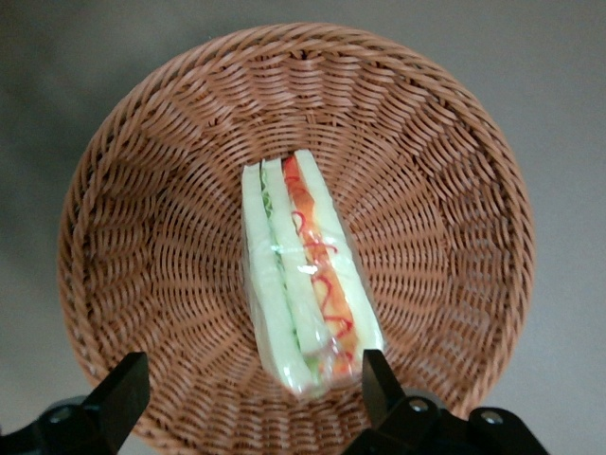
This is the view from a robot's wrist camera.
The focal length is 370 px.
**Question:** Looking at this photo, what's the depth of the sandwich @ <303, 284>? Report lengths in meters. No need to be exact.
**Answer:** 0.18 metres.

**Question:** Distance of point <338, 171> from the lens? Report lengths in meters. No need to be exact.
**Answer:** 0.26 metres.

**Question:** I want to know how far the round woven basket @ <124, 209> is from the camera. Report lengths in meters. No need to be exact.
**Answer:** 0.23 metres.

**Question:** Compare point <110, 109> with point <307, 375>: which one is closer to the camera?
**Answer:** Point <307, 375>.

**Question:** For point <581, 309> and point <459, 154>, how much farther from the camera is the first? Report lengths in meters. No need to be exact.
**Answer:** 0.06 metres.

**Question:** Point <531, 60> is how far from the camera? Report lengths in meters. No need to be exact.
**Answer:** 0.27 metres.

**Question:** Looking at this photo, what's the depth of point <454, 243>? Report lengths in meters. No need to be exact.
**Answer:** 0.27 metres.

**Question:** Please estimate how far the sandwich @ <303, 284> lies from the round woven basket @ <124, 209>. Report lengths in meters. No need to be exact.
**Answer:** 0.13 metres.

